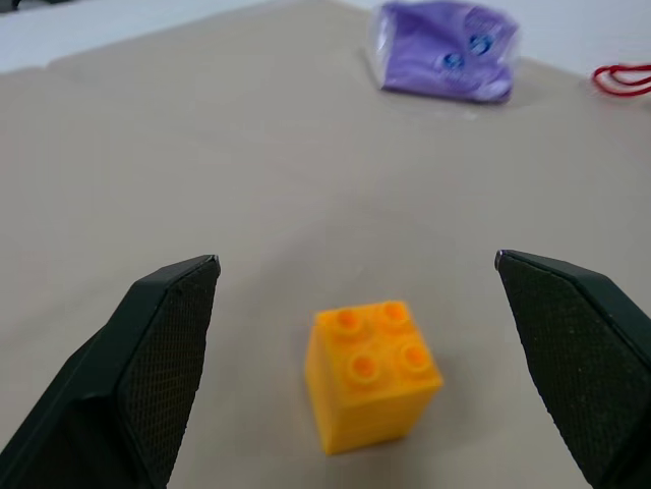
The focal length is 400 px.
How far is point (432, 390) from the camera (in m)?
0.121
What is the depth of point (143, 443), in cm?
6.3
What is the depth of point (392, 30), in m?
0.354
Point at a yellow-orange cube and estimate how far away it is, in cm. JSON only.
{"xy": [373, 377], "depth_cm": 11.9}
